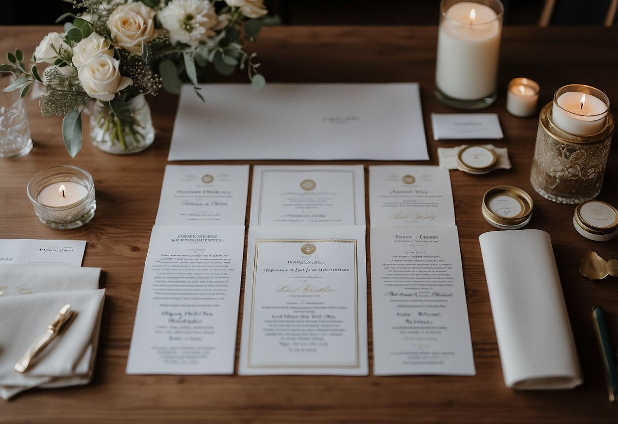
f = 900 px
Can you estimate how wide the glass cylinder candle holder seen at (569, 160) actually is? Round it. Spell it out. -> eight centimetres
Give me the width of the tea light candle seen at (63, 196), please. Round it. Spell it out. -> eight centimetres
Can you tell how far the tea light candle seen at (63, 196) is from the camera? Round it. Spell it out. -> one hundred centimetres
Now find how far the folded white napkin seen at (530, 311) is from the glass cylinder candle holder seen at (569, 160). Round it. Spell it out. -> eighteen centimetres
